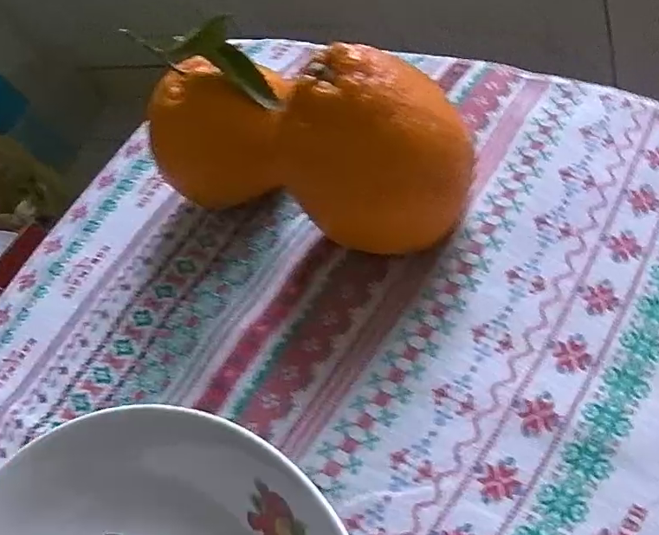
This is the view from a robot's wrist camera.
Question: Figure out whether point (257,487) or point (574,485) is nearer the camera.
Answer: The nearer to the camera, of point (574,485) and point (257,487), is point (257,487).

Question: I need to know if point (54,140) is closer than 47 inches to the camera. Reply YES or NO.
Answer: NO

Question: Work out how far point (120,383) is from the camera's viewpoint.
Answer: Measured from the camera, point (120,383) is 11.8 inches away.

Question: Nearer to camera: point (501,219), or point (65,233)?
Answer: Of point (65,233) and point (501,219), the one nearer the lens is point (501,219).

Question: what's the real distance point (120,383) to point (178,142)
Answer: As the crow flies, point (120,383) to point (178,142) is 4.8 inches.

Question: Using depth, how far is point (54,140) from point (257,487)?
Answer: The real-world distance between point (54,140) and point (257,487) is approximately 62.4 inches.

Question: Depth of point (178,142) from the viewer?
Answer: From the lens, point (178,142) is about 12.0 inches away.

